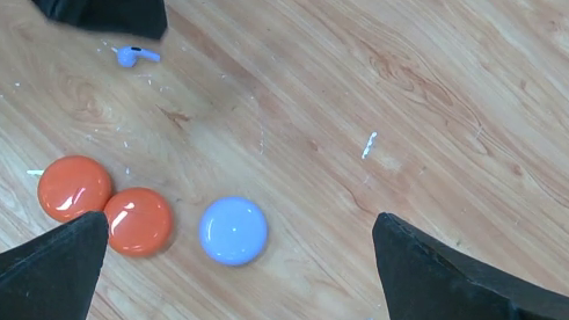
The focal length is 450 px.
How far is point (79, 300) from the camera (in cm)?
12.9
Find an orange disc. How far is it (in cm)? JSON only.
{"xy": [74, 186], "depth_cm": 31.2}
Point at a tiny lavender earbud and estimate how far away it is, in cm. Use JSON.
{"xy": [129, 53], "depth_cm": 35.1}
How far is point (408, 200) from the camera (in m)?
0.37
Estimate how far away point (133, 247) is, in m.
0.31
